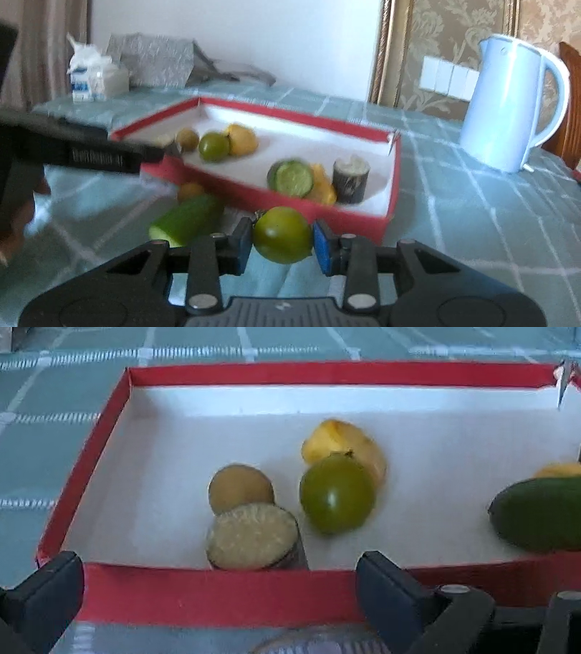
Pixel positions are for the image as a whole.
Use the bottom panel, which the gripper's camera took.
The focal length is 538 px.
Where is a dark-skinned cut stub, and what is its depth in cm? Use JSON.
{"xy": [254, 539], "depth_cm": 19.1}
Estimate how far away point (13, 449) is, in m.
0.323
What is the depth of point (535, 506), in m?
0.208
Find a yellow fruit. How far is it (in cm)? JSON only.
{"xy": [345, 442], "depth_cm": 25.9}
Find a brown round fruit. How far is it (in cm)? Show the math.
Location: (241, 485)
Edge pixels: (208, 493), (269, 480)
Size in the image = √((269 - 208)² + (493 - 480)²) = 62 px
Real size ≈ 2.8 cm
Distance from the camera = focal length × real size / size in the image = 538 × 2.8 / 62 = 24.3 cm
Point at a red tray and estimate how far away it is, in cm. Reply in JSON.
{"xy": [198, 597], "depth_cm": 18.3}
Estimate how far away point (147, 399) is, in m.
0.350
